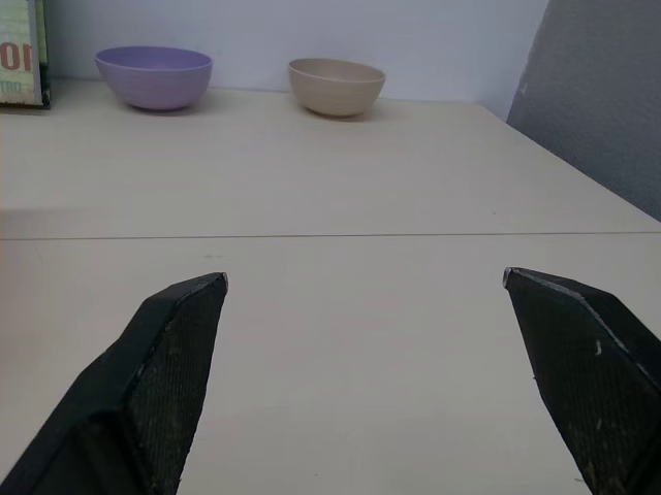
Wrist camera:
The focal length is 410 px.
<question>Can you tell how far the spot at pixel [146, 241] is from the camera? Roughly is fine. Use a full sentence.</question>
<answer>From where the picture was taken, the spot at pixel [146, 241] is about 29 cm away.</answer>
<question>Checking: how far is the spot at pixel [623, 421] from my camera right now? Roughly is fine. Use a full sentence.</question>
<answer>The depth at the spot at pixel [623, 421] is 6 cm.</answer>
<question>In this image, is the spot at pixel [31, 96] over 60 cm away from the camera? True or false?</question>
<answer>false</answer>
